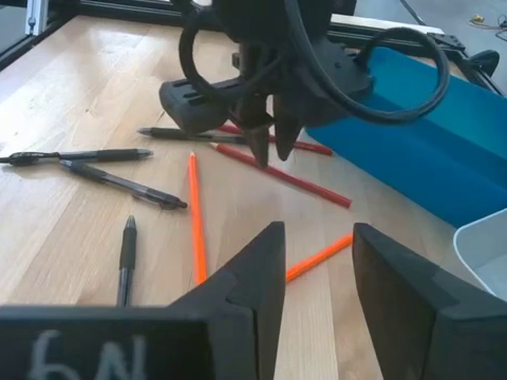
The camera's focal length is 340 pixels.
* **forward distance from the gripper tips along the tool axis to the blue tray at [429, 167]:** 0.220 m
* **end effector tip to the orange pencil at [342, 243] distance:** 0.209 m
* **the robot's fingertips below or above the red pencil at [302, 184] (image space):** below
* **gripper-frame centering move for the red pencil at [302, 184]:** 0.011 m right and 0.067 m down
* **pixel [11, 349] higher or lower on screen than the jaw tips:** lower
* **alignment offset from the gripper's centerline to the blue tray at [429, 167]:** 0.131 m right and 0.041 m down
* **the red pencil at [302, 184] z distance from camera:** 0.362 m
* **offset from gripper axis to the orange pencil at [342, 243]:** 0.044 m right and 0.100 m down
